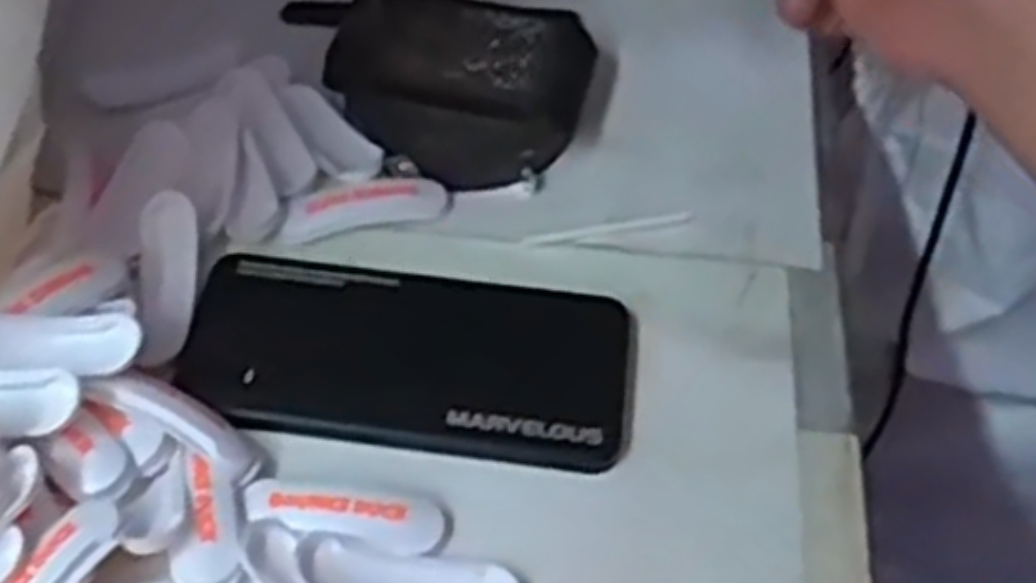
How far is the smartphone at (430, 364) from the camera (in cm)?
48.0
